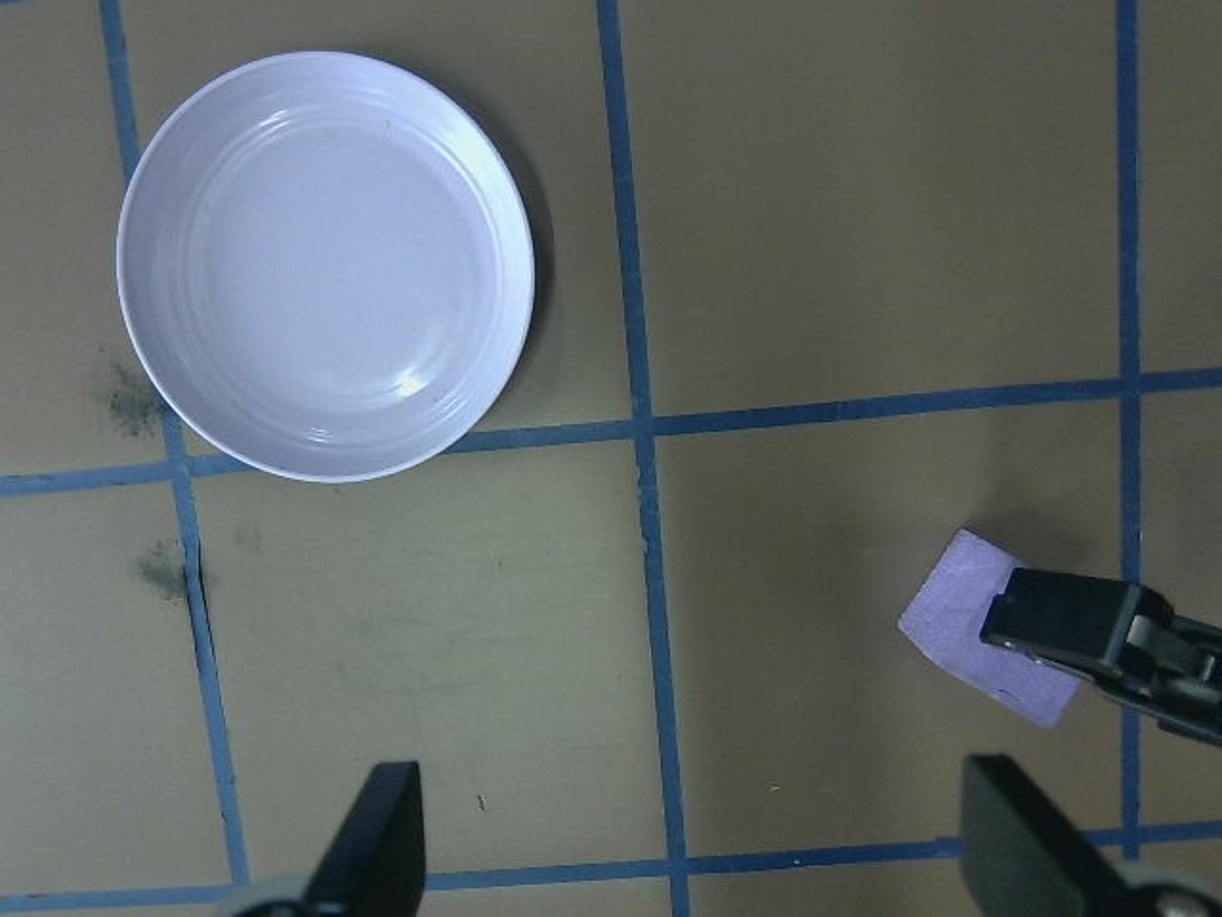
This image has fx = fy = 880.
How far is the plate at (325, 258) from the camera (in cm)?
41.1
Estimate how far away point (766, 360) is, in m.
0.44
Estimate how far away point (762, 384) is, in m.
0.44
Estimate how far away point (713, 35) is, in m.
0.42
